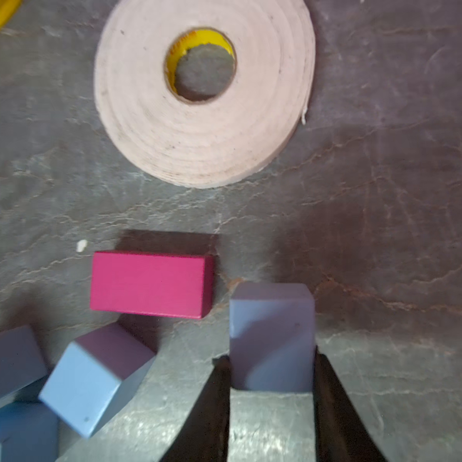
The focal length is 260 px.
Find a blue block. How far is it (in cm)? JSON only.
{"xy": [271, 316], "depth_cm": 9.0}
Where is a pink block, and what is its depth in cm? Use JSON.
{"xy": [150, 284], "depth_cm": 13.0}
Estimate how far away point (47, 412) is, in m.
0.141
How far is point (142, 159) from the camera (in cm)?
14.1
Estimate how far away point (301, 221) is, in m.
0.139
